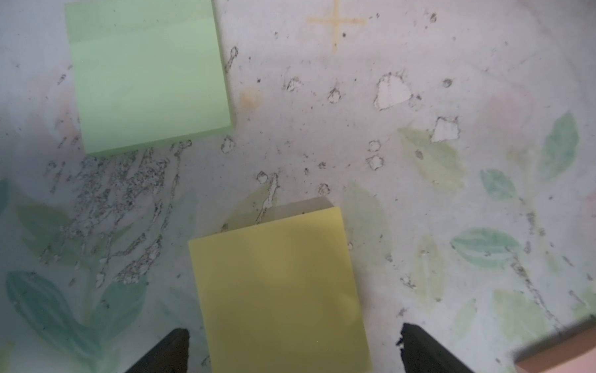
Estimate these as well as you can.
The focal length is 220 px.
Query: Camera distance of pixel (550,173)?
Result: Estimated at 4.9 inches.
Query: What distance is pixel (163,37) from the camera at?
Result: Estimated at 4.9 inches.
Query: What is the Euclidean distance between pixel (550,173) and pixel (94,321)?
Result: Straight line: 10.0 inches.
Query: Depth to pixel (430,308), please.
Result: The depth is 4.5 inches.
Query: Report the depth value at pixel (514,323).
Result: 4.5 inches from the camera.
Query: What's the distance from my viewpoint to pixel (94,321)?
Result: Maybe 4.3 inches.
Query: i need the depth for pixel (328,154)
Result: It's 4.8 inches away.
